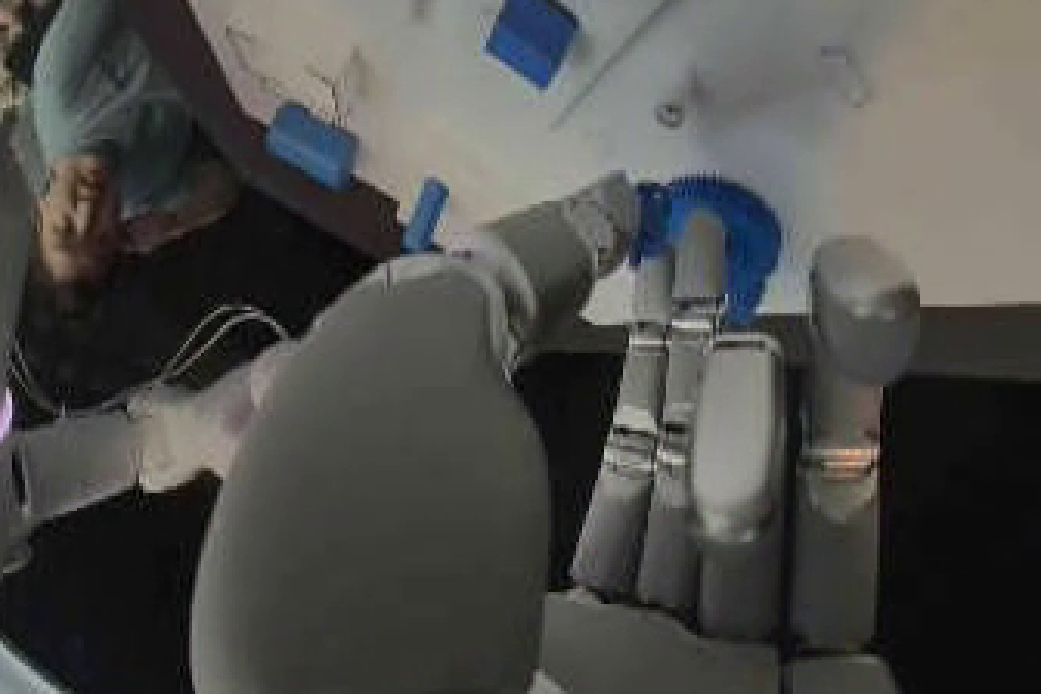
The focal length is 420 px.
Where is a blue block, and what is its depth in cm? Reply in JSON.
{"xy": [534, 32], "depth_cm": 10.4}
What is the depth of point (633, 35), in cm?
11.3
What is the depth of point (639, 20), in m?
0.100
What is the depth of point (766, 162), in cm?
13.3
